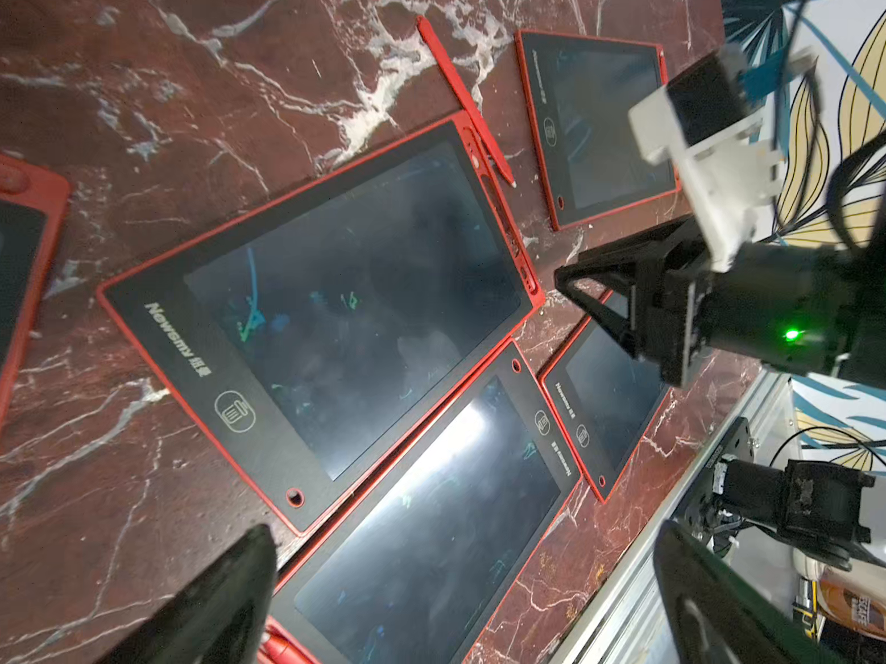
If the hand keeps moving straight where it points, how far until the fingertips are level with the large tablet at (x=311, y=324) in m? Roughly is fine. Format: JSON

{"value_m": 0.12}

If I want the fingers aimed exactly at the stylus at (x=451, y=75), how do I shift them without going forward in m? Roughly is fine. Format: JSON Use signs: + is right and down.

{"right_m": -0.01, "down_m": -0.11}

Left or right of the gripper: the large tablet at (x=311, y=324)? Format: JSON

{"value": "left"}

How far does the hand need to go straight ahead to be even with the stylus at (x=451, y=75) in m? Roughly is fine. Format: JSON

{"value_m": 0.24}

